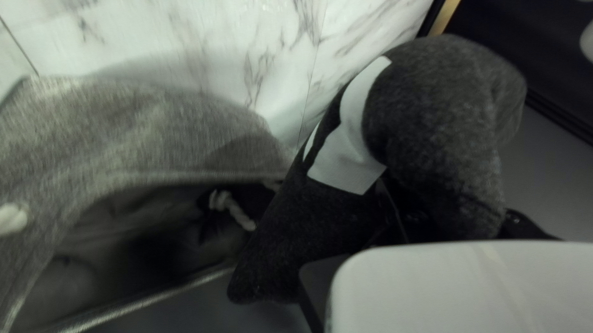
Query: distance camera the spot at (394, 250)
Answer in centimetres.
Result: 7.7
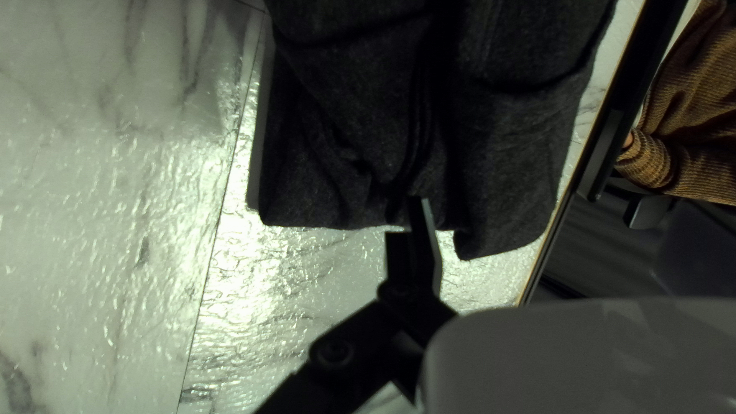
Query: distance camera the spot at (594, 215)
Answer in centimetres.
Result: 167.3
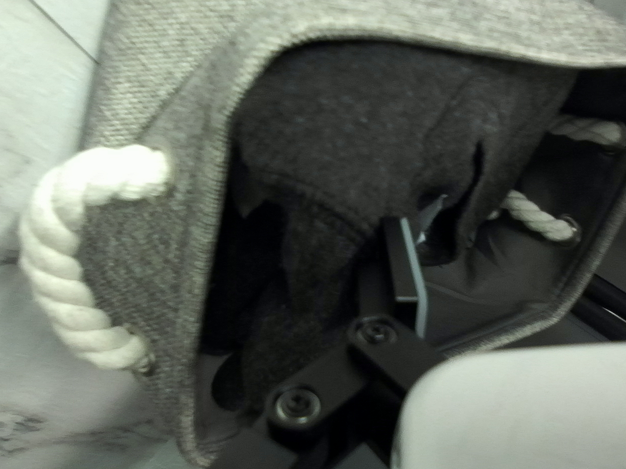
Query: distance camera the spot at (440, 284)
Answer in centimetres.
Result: 39.8
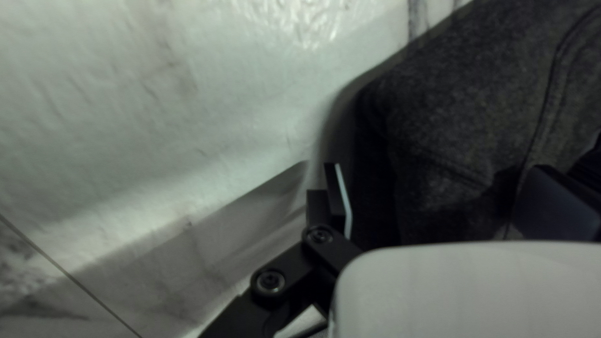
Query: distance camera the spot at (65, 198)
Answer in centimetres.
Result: 9.5
